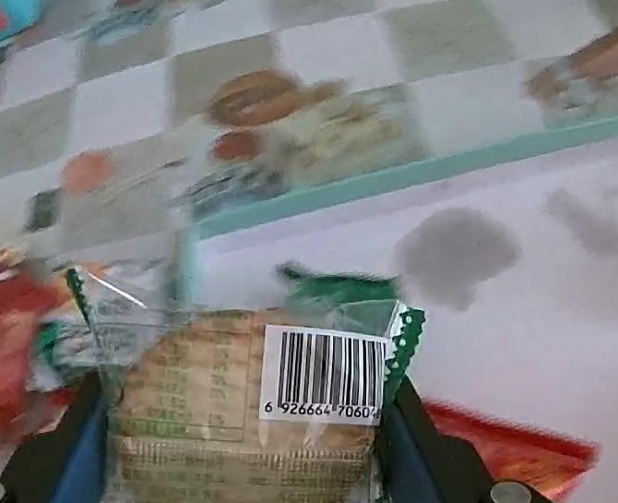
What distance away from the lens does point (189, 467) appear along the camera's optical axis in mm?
99

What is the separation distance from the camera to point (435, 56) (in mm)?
292

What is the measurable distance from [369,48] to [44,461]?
278 mm

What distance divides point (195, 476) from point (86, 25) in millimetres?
357

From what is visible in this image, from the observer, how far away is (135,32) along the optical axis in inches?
13.50

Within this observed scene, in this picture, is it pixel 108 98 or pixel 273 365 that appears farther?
pixel 108 98

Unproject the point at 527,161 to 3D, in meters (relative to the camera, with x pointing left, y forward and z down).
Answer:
(-0.100, 0.242, -0.040)

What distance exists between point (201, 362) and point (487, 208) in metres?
0.181

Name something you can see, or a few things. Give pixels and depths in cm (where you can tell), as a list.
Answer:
- green packet (341, 291)
- red packet (507, 448): 17.4 cm
- clear-wrapped round cracker pack (240, 434)

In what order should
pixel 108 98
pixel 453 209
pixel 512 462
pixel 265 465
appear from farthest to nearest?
pixel 108 98 → pixel 453 209 → pixel 512 462 → pixel 265 465

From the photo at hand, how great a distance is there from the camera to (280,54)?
31.1 cm

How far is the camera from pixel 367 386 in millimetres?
106

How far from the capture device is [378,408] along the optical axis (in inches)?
4.14

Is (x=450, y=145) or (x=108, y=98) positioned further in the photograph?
(x=108, y=98)

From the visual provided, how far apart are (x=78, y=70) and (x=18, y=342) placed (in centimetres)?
19.8

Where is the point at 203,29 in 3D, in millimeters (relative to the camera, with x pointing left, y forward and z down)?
(64, 332, -139)

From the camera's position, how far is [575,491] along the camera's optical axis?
0.631 feet

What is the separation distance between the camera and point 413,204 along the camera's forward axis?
25.2 centimetres
